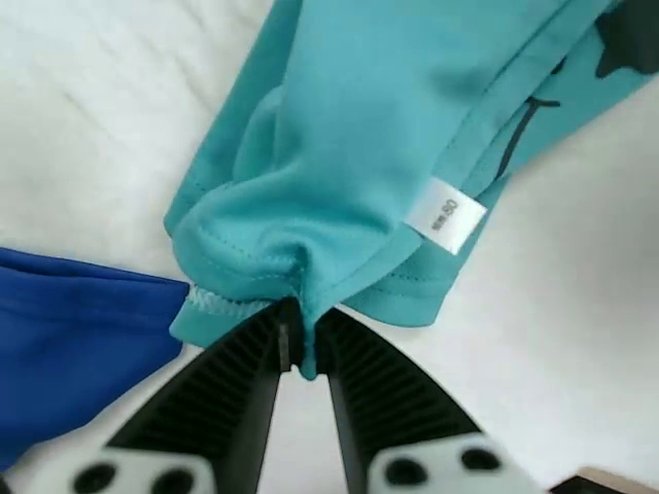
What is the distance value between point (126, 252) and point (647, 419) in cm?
20.2

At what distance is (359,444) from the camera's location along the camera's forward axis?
8.3 cm

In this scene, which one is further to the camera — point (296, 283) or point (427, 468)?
point (296, 283)

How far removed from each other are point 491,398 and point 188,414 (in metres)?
0.12

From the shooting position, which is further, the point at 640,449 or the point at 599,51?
the point at 640,449

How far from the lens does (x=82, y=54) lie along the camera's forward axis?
0.501 ft

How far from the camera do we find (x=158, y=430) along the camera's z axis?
0.274 feet

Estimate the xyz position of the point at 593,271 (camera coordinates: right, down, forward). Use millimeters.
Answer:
(89, 8, 158)

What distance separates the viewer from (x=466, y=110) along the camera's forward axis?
13.6 cm

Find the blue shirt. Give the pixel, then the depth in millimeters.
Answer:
[72,329], 174 millimeters

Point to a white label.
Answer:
[445, 215]

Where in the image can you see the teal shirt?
(360, 135)

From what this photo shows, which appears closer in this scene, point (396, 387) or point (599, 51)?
point (396, 387)

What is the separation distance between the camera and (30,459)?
206 millimetres

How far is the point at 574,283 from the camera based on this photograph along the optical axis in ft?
0.52

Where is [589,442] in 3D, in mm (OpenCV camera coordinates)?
(98, 74, 176)

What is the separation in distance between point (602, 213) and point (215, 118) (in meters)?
0.13

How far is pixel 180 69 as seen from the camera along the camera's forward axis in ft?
0.49

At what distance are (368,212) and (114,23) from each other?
10.2 centimetres

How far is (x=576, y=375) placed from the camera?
0.17m
